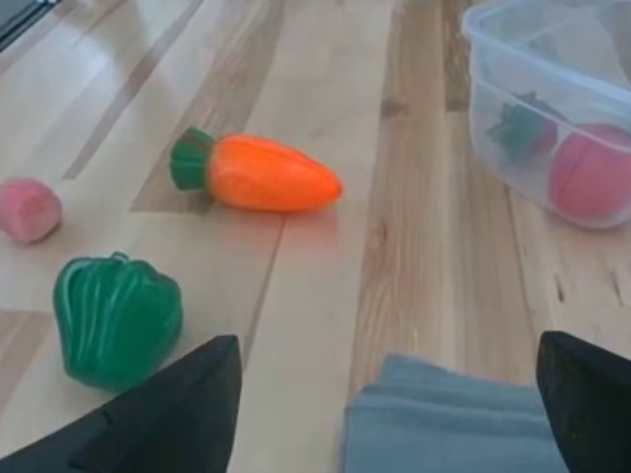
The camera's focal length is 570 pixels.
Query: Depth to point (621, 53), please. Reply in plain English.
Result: I'd say 37.0 cm.
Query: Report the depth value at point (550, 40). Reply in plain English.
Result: That's 32.9 cm.
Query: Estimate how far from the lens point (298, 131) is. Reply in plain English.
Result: I'd say 37.0 cm.
